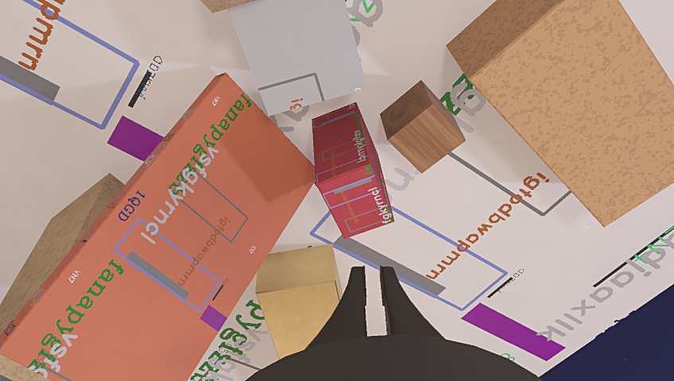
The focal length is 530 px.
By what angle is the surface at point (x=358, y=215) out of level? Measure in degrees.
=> roughly 0°
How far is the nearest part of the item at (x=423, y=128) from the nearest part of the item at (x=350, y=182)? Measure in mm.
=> roughly 9 millimetres
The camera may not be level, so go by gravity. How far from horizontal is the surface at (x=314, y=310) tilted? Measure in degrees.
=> roughly 0°
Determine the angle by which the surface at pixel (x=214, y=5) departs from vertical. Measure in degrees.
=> roughly 38°
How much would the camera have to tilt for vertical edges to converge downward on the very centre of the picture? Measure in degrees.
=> roughly 36°
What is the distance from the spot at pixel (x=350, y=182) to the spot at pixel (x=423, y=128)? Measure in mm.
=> roughly 53 millimetres
